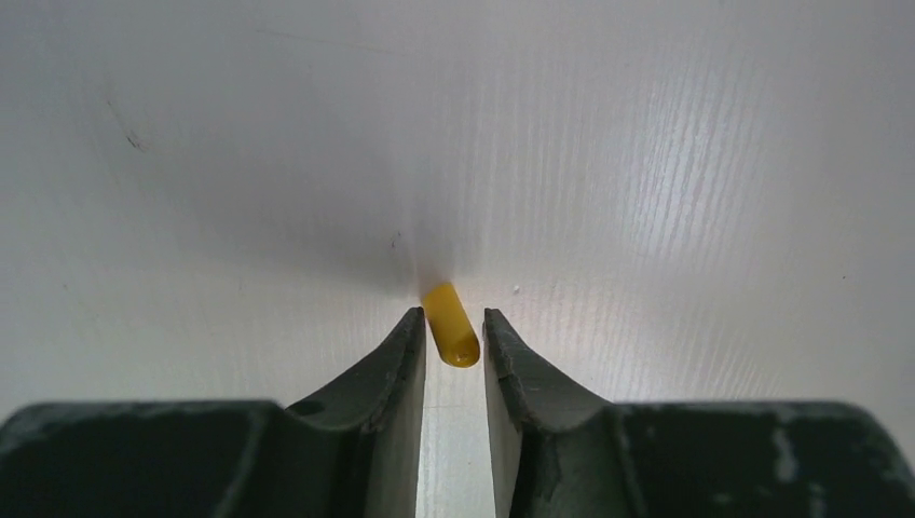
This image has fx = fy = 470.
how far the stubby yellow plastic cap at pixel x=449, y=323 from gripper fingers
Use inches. About 0.3 in.
